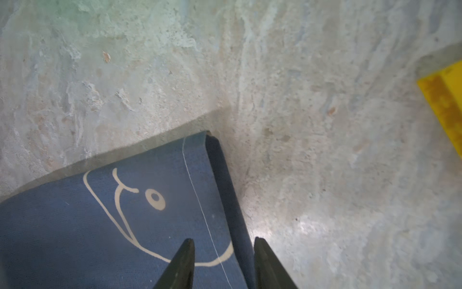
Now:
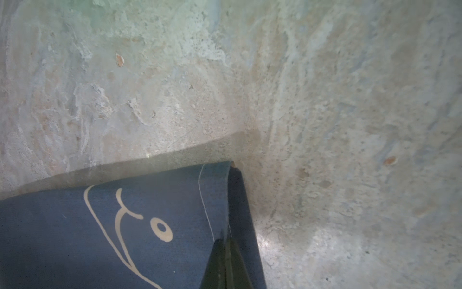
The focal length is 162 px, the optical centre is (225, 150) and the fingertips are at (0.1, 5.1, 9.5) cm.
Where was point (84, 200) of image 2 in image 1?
[84, 183]
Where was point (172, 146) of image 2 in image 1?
[159, 126]
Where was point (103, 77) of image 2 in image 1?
[92, 74]
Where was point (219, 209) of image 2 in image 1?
[202, 172]
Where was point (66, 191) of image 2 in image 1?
[66, 179]
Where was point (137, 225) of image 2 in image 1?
[135, 198]
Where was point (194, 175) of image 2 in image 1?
[178, 147]
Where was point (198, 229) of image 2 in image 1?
[186, 193]
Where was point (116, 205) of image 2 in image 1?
[114, 182]
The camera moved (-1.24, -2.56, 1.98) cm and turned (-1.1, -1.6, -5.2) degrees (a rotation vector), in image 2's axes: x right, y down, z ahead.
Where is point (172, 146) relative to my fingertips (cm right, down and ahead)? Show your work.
In image 1: (159, 126)
Lens distortion: small
With the camera's turn undone = (159, 126) rotated by (1.1, 1.6, 5.2) degrees = (167, 117)
Parallax in y = 117 - 146 = -29 px
Pixels from centre = 117 - 150 = -33 px
Depth = (focal length * move down - pixels from centre * move ahead) / parallax = (162 * (-2.56) - (-33) * 1.98) / (-29) = (-414.72 - (-65.34)) / (-29) = -349.38 / (-29) = 12.0 cm
Right of the camera = (x - centre x) * depth / focal length = (172 - 225) * 12.0 / 162 = -3.9 cm
Down from the camera = (y - centre y) * depth / focal length = (146 - 150) * 12.0 / 162 = -0.3 cm
From the fingertips = (right, down, depth) - fingertips = (-3.9, -0.3, 12.0) - (0.1, 5.1, 9.5) = (-4.0, -5.4, 2.5) cm
If I closed now, would that point be between the fingertips? no
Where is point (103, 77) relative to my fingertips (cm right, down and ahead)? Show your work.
In image 1: (92, 74)
Lens distortion: small
With the camera's turn undone = (92, 74) rotated by (1.1, 1.6, 5.2) degrees = (106, 60)
Parallax in y = 60 - 77 = -17 px
Pixels from centre = 60 - 150 = -90 px
Depth = (focal length * move down - pixels from centre * move ahead) / parallax = (162 * (-2.56) - (-90) * 1.98) / (-17) = (-414.72 - (-178.2)) / (-17) = -236.52 / (-17) = 13.9 cm
Right of the camera: about -10.5 cm
Down from the camera: about -5.9 cm
From the fingertips = (right, down, depth) - fingertips = (-10.5, -5.9, 13.9) - (0.1, 5.1, 9.5) = (-10.6, -11.0, 4.4) cm
If I closed now, would that point be between the fingertips? no
